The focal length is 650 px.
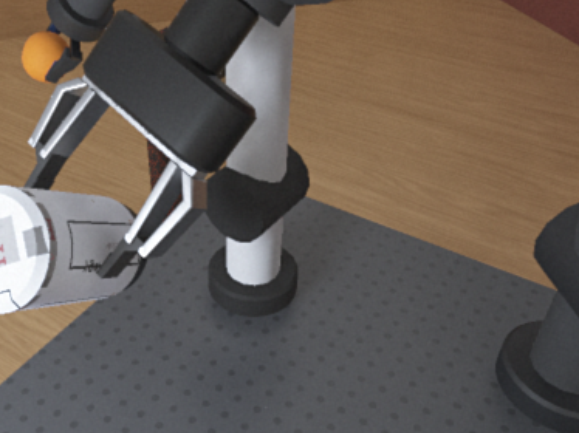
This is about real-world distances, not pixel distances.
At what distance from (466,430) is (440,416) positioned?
28 mm

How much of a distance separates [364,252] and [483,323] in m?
0.175

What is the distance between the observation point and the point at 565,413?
674mm

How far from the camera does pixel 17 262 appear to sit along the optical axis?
40.7 cm

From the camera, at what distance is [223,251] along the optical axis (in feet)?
2.703

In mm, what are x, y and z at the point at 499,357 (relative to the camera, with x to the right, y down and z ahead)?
(226, 155, 740)

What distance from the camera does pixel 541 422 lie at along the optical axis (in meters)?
0.694

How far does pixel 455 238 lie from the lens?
240.5cm

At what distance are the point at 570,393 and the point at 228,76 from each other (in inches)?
18.41

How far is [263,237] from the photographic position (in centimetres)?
73.7

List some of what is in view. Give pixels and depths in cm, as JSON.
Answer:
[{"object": "jar", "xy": [39, 248], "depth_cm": 40.4}]

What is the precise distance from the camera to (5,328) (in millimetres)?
1919

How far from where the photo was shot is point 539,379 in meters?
0.702

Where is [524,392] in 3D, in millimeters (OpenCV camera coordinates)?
(235, 179, 693)
